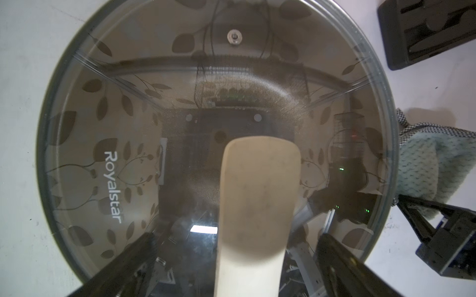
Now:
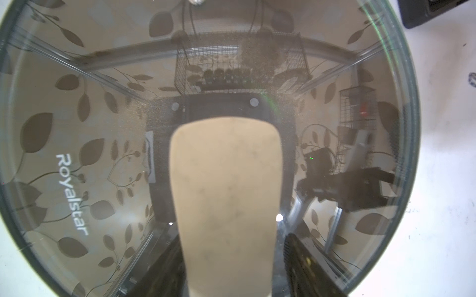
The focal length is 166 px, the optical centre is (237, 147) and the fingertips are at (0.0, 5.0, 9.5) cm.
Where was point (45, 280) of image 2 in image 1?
[69, 263]
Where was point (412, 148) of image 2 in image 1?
[392, 170]
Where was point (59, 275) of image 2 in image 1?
[81, 261]
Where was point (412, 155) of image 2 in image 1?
[392, 177]
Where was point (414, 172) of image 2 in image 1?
[392, 193]
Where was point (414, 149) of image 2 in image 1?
[394, 172]
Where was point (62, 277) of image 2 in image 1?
[83, 262]
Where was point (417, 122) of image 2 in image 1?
[396, 149]
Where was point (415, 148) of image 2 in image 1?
[394, 170]
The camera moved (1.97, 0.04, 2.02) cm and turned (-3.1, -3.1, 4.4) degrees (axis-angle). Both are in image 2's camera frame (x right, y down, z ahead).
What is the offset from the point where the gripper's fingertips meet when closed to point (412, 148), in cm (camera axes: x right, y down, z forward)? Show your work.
Match in image 1: (392, 170)
Lens distortion: small
Corrected for the turn = (392, 170) rotated by (3.1, 3.1, -4.4) degrees = (410, 149)
Parallax in x = 410 - 412 = -2 px, too small to triangulate
Depth by eye ~ 14.2 cm
Right of the camera = (x - centre x) * depth / focal length = (412 - 237) * 14.2 / 166 = 15.0 cm
Down from the camera = (y - centre y) * depth / focal length = (148 - 147) * 14.2 / 166 = 0.1 cm
From the fingertips = (right, down, depth) - fingertips = (15.0, 0.1, 14.2) - (0.0, 5.0, 9.5) = (15.0, -4.9, 4.7) cm
Between the fingers? no
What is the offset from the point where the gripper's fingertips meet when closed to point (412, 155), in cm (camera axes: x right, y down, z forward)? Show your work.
Match in image 1: (392, 177)
Lens distortion: small
Corrected for the turn = (392, 177) rotated by (3.1, 3.1, -4.4) degrees = (410, 156)
Parallax in x = 410 - 412 = -2 px, too small to triangulate
Depth by eye ~ 14.3 cm
Right of the camera = (x - centre x) * depth / focal length = (412 - 237) * 14.3 / 166 = 15.1 cm
Down from the camera = (y - centre y) * depth / focal length = (155 - 147) * 14.3 / 166 = 0.7 cm
From the fingertips = (right, down, depth) - fingertips = (15.1, 0.7, 14.3) - (0.0, 5.0, 9.5) = (15.1, -4.3, 4.8) cm
Between the fingers? no
